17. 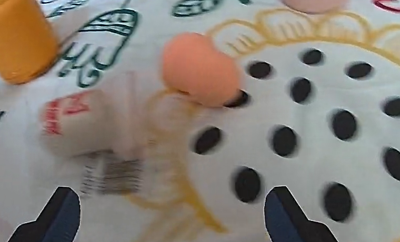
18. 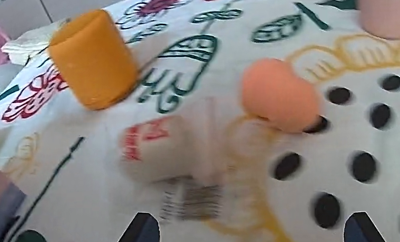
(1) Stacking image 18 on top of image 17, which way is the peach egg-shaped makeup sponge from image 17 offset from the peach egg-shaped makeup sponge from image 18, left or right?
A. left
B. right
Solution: A
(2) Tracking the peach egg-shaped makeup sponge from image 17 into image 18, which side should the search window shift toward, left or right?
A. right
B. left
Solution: A
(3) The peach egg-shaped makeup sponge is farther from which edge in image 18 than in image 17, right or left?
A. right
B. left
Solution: B
